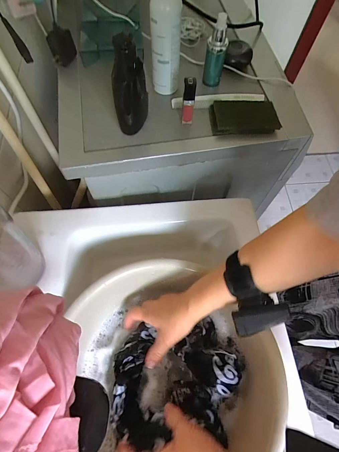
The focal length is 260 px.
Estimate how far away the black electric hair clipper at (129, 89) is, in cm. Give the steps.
Endpoints: (120, 32), (136, 133)
True size ~ 15.8 cm
Apparent size = sqrt((136 - 120)**2 + (133 - 32)**2) = 102 px
Depth = focal length * true size / apparent size = 260 * 15.8 / 102 = 40.3 cm
